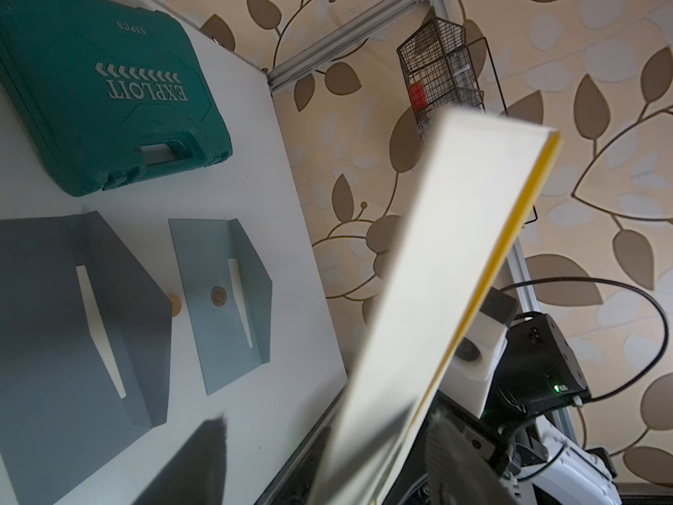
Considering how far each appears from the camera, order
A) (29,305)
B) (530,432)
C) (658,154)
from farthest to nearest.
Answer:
(658,154) > (530,432) > (29,305)

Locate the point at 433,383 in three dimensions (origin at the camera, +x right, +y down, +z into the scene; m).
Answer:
(0.029, 0.037, 0.102)

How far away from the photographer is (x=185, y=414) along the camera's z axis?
385mm

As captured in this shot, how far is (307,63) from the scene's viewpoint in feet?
2.617

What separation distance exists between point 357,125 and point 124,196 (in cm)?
55.7

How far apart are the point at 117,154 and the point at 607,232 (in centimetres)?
78.6

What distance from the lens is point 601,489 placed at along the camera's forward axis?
360 mm

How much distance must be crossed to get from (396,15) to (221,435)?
0.847 meters

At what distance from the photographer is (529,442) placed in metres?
0.308

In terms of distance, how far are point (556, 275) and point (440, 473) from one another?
70.5 centimetres

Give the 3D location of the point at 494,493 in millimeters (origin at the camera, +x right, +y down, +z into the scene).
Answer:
(31, 45, 68)

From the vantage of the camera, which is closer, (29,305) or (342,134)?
(29,305)

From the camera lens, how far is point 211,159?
0.461 meters

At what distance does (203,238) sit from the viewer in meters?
0.472

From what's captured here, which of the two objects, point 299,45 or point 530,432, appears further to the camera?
point 299,45

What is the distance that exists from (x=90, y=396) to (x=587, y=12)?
3.022 ft

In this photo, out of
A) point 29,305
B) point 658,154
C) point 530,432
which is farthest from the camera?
point 658,154

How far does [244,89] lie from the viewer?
2.233ft

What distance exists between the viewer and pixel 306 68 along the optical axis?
2.653 feet

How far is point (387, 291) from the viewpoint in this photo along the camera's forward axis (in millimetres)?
68

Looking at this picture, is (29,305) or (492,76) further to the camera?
(492,76)

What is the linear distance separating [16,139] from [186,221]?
0.615ft

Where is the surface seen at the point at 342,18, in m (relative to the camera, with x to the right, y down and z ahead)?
(0.011, -0.487, 0.729)
